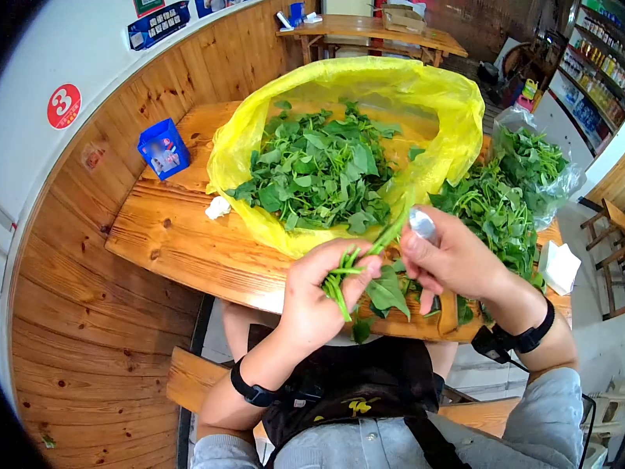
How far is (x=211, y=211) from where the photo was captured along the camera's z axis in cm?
44.2

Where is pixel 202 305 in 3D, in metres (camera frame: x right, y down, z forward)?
(-0.543, 0.344, 1.049)

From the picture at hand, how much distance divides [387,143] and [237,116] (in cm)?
35.0

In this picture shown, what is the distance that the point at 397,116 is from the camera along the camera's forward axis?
0.57 meters

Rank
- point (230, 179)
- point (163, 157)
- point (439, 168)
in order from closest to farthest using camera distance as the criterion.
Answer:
point (439, 168) < point (230, 179) < point (163, 157)

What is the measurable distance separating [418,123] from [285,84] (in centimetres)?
36.6

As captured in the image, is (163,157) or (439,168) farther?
(163,157)

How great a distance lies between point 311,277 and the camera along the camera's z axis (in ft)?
0.66

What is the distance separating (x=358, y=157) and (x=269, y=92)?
8.77 inches

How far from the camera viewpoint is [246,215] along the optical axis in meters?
0.41

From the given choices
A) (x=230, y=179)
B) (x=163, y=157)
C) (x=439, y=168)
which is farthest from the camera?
(x=163, y=157)

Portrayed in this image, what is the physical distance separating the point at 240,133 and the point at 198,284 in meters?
0.31

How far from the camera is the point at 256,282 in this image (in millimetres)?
406

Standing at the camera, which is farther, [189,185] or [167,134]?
[189,185]

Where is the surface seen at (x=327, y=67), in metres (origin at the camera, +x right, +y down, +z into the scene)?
(0.022, -0.335, 0.398)

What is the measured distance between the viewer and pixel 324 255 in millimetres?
205

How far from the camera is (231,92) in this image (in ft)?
3.16

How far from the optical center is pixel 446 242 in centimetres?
19.4

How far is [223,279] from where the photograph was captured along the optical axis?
1.350ft

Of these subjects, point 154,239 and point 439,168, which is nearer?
point 439,168

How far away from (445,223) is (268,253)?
31.1 centimetres

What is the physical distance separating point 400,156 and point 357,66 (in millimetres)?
226

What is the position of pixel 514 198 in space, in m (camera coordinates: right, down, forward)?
(0.363, -0.065, 0.318)
